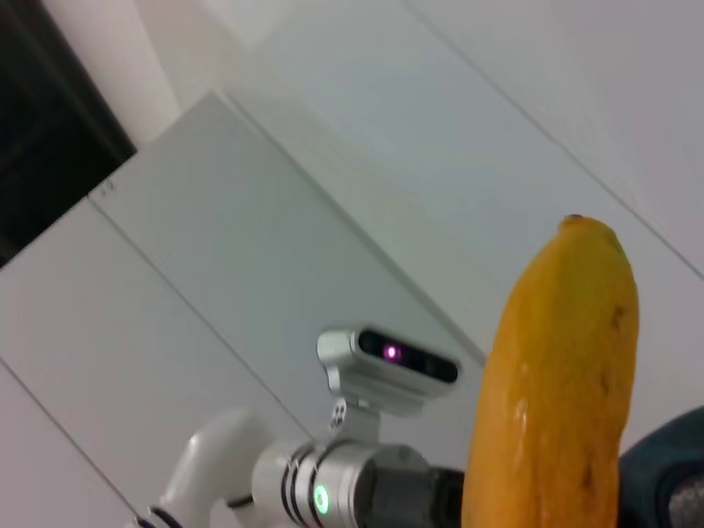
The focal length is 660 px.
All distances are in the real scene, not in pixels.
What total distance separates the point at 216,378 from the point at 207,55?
671mm

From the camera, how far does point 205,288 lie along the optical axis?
1456mm

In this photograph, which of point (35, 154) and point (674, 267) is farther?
point (35, 154)

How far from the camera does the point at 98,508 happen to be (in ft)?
4.673

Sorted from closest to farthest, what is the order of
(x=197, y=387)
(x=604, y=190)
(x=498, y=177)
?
(x=604, y=190)
(x=498, y=177)
(x=197, y=387)

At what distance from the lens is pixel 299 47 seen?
2.904ft

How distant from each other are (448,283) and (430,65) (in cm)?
56.5

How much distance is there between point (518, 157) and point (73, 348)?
3.760ft

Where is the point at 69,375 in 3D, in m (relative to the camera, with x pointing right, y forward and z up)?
(-0.627, 1.454, -0.236)

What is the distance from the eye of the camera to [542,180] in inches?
26.40

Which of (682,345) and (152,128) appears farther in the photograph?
(152,128)

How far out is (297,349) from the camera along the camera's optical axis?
4.692 feet

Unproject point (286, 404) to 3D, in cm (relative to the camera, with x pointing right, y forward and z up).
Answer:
(-15.6, 142.1, -29.3)

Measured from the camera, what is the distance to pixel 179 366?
1443mm

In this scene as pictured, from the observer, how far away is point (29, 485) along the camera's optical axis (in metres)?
1.435

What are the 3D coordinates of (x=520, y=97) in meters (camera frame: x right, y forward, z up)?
(0.145, 0.600, 0.152)

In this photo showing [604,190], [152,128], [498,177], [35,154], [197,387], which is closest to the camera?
[604,190]

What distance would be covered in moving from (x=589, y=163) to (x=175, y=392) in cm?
109.6

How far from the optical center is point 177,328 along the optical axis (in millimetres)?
1452

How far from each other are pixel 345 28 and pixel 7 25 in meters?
2.371

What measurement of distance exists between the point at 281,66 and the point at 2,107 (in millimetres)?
2990

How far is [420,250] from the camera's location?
3.799ft

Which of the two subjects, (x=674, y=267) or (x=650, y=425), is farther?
(x=650, y=425)
